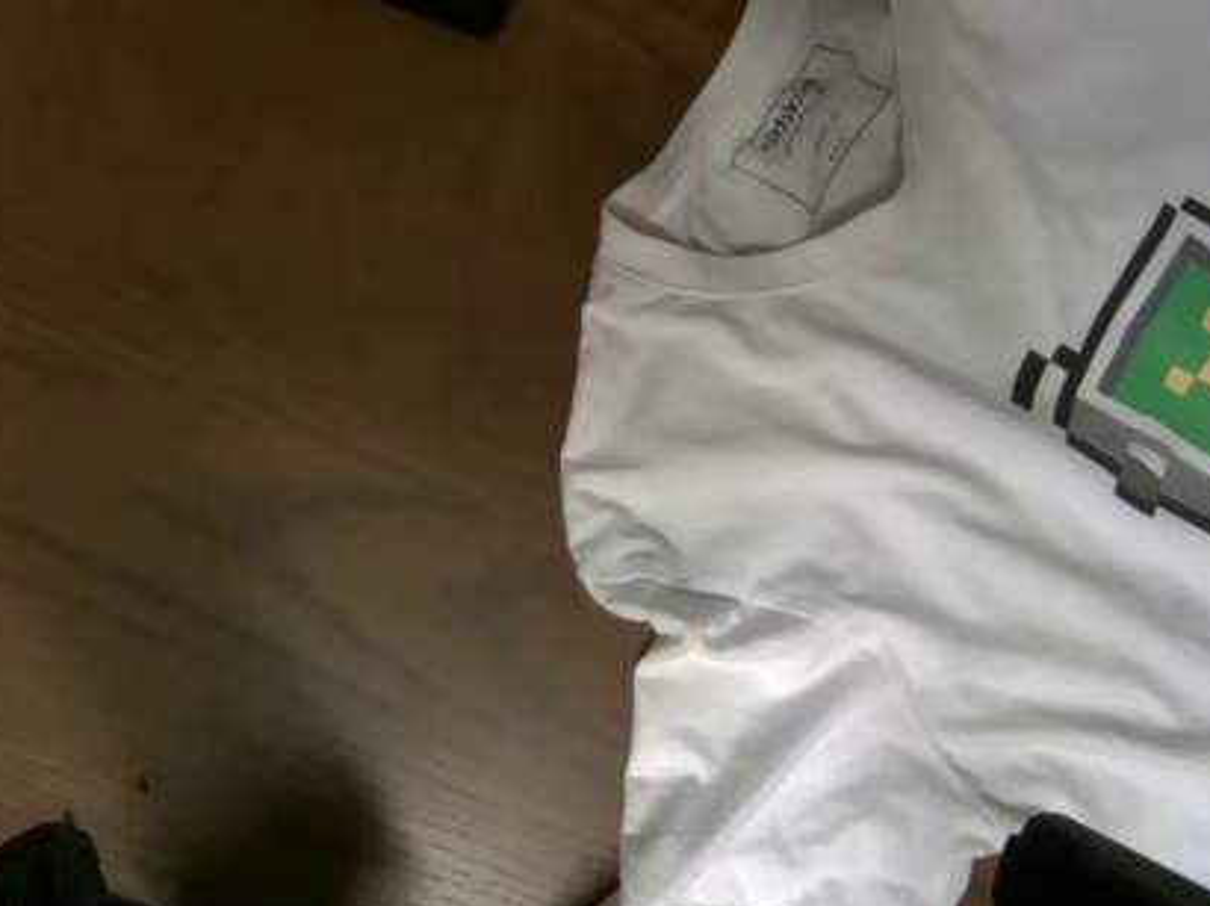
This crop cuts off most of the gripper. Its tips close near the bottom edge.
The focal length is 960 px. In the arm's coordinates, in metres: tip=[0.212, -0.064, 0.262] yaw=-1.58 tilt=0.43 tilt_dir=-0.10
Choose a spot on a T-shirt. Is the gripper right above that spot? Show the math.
T-shirt: pixel (1028, 438)
Going straight down, the gripper lands at: (518, 600)
Offset right in the picture ≈ 0.189 m
Offset up in the picture ≈ 0.064 m
Picture right, in the arm's axes = (cos(yaw), sin(yaw)) = (cos(-1.58), sin(-1.58)) = (-0.009, -1.000)
Picture up, in the arm's axes = (-sin(yaw), cos(yaw)) = (1.000, -0.009)
Move = offset right × picture right + offset up × picture up = 0.189 × (-0.009, -1.000) + 0.064 × (1.000, -0.009) = (0.062, -0.190) m
New position = tip + move = (0.212, -0.064) + (0.062, -0.190) = (0.274, -0.254) m
Distance to move = √(0.062² + (-0.190)²) = 0.200 m
Lined up (within 0.02 m)? 0.200 ≥ 0.02, so no
